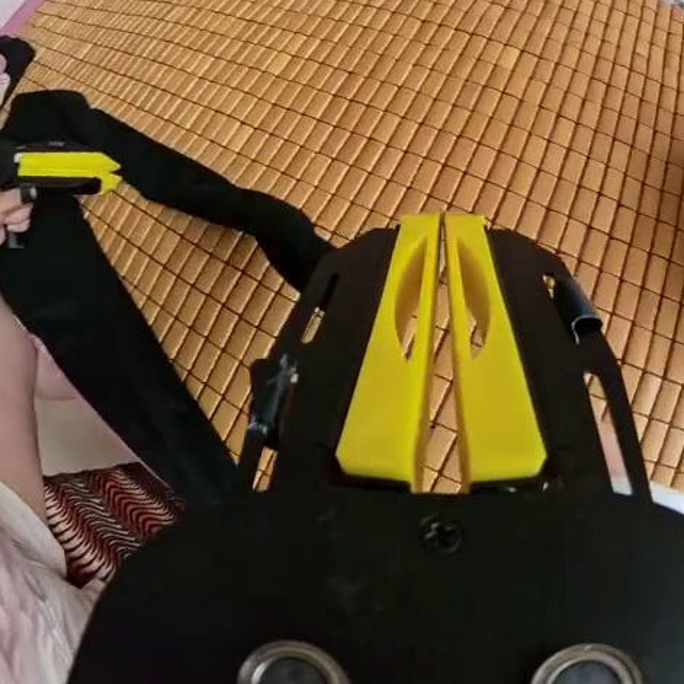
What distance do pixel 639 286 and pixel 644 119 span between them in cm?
21.4

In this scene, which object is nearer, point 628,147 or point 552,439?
point 552,439

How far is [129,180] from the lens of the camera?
486mm

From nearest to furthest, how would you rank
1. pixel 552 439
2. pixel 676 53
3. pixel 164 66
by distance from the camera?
pixel 552 439 → pixel 676 53 → pixel 164 66

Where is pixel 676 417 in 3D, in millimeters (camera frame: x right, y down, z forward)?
(309, 98, 313)

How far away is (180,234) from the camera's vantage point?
0.467 m

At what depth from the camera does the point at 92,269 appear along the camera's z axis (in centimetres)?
49.2

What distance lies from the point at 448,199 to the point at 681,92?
356 millimetres

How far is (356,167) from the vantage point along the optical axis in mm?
422

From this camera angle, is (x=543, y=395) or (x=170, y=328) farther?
(x=170, y=328)

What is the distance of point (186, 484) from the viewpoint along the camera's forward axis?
0.436 m

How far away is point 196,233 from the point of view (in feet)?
1.513

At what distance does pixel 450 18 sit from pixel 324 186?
0.299 meters

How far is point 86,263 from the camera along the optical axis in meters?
0.494

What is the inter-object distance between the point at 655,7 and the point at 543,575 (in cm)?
71.5

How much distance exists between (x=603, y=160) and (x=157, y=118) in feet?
1.934

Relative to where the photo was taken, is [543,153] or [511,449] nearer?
[511,449]

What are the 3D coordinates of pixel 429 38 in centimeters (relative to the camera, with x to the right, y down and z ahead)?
(9.6, -38.4, 41.5)

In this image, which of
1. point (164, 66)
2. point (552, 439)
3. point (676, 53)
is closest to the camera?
point (552, 439)

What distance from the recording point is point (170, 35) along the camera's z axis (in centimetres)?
52.7

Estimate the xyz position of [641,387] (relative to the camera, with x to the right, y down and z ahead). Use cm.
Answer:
(27.5, 6.1, 32.5)

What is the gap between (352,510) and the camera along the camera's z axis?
0.192 ft

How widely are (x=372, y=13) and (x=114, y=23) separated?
531 millimetres
